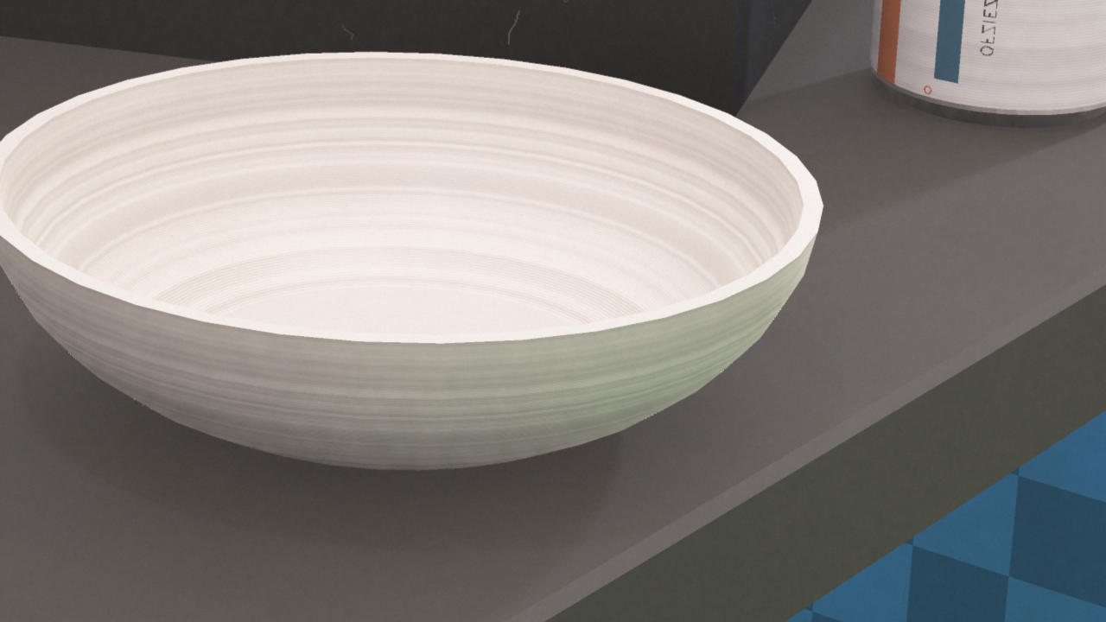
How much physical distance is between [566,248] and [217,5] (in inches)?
5.66

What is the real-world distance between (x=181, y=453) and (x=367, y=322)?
0.052 meters

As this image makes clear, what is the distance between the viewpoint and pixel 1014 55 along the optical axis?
2.302ft

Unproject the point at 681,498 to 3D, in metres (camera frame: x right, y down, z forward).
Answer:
(0.019, 0.028, 0.545)

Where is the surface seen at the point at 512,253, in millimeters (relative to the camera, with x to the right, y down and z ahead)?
(-7, -10, 612)

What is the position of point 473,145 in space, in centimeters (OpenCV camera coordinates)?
(-1.4, -2.8, 62.2)

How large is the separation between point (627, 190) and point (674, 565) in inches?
3.70

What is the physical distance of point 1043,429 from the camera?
634mm

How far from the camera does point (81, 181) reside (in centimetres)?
59.1

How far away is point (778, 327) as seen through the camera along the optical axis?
24.00 inches

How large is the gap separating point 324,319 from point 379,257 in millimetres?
23

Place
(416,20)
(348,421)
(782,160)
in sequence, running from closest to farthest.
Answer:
(348,421) → (782,160) → (416,20)

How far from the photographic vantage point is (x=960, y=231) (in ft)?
2.152

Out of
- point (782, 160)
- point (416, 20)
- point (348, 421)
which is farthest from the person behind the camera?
point (416, 20)

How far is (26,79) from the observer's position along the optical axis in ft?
2.344

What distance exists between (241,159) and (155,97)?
0.063ft

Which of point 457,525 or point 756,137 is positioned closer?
point 457,525

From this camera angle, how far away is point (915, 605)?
1.577m

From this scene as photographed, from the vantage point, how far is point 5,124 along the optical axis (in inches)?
27.13

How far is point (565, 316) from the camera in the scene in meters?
0.599

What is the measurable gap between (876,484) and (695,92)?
0.468 ft

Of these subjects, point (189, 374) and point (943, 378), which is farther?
point (943, 378)
